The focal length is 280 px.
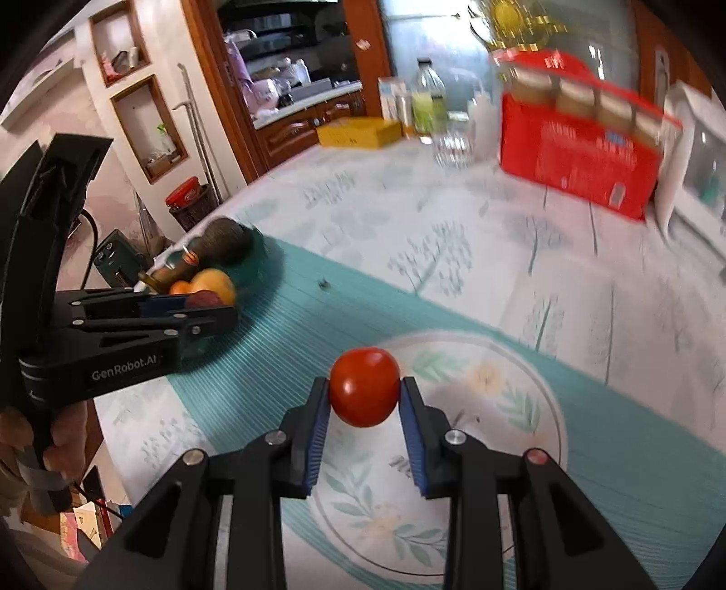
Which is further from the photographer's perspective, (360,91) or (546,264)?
(360,91)

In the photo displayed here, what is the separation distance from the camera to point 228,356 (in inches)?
10.12

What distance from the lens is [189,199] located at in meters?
1.072

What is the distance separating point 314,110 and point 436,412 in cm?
174.5

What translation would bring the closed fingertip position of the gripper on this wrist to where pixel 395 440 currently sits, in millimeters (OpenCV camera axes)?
(22, 57, 58)

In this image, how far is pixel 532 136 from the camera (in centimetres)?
29.9

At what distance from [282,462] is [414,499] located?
134 millimetres

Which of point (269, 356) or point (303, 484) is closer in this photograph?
point (303, 484)

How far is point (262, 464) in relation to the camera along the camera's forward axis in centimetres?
6.6

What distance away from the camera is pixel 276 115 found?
111.0cm

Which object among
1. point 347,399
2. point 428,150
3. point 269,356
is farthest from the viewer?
point 428,150

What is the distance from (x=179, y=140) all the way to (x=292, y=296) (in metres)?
1.569

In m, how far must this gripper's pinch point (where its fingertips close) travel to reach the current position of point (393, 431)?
0.084

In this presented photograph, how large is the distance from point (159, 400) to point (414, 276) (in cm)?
31.4

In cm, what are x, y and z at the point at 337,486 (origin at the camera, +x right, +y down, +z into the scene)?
(-1.9, 12.6, 17.1)

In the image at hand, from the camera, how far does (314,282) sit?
0.298 meters

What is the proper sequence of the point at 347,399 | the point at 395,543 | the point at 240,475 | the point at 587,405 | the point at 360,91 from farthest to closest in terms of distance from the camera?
1. the point at 360,91
2. the point at 587,405
3. the point at 395,543
4. the point at 347,399
5. the point at 240,475

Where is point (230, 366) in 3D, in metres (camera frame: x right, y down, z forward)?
(-0.133, 0.053, 0.249)

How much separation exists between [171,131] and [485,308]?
1753 mm

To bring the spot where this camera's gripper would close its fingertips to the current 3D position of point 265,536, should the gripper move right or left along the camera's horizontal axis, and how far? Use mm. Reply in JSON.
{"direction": "left", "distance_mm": 22}

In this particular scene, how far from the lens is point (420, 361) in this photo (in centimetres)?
22.3

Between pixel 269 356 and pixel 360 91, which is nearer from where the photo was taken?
pixel 269 356

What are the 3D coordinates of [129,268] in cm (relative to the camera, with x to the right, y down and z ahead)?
(-124.6, -23.0, 106.4)

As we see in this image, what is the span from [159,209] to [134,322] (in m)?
1.623

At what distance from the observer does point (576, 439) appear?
15.3cm

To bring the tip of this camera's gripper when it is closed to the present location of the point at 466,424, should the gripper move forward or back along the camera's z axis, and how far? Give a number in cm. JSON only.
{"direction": "forward", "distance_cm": 5.5}

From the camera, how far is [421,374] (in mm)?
216
